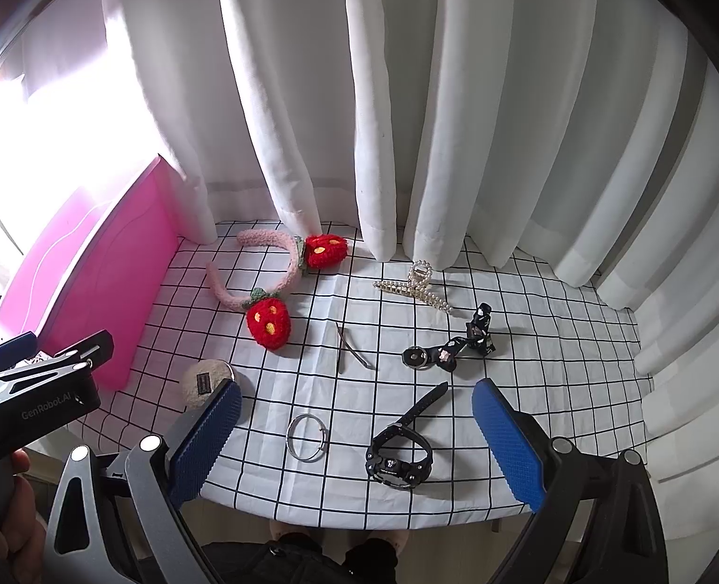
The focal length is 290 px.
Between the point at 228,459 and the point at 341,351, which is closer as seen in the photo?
the point at 228,459

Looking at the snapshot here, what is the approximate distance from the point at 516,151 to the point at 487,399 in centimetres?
34.2

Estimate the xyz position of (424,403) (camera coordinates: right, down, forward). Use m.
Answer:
(0.074, 0.124, 0.302)

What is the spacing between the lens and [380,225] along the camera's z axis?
0.384 metres

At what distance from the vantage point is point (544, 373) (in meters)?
0.332

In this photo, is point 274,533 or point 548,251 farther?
point 274,533

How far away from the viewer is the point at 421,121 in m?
0.328

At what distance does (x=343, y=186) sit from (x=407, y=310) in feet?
0.715

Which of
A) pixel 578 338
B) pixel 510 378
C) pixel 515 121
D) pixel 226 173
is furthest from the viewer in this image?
pixel 226 173

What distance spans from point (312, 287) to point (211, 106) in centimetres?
32.4

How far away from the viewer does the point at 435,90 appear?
239mm

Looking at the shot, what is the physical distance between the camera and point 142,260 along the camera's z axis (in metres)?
0.348

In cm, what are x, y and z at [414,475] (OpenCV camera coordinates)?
(5.1, 16.7, 22.3)

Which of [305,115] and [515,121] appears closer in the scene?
[515,121]

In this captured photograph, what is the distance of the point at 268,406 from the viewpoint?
0.307 m

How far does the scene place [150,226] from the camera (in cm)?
35.8

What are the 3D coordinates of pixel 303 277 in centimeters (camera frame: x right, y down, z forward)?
(-8.3, -2.2, 42.3)

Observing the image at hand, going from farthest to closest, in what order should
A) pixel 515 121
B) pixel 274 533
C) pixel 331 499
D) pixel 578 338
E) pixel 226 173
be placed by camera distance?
pixel 274 533, pixel 226 173, pixel 578 338, pixel 515 121, pixel 331 499

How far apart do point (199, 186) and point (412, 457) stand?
1.588 feet

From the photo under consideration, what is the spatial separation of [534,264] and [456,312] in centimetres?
20.7

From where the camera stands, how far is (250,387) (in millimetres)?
320

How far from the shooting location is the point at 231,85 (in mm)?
296

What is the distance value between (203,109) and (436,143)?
34.1cm
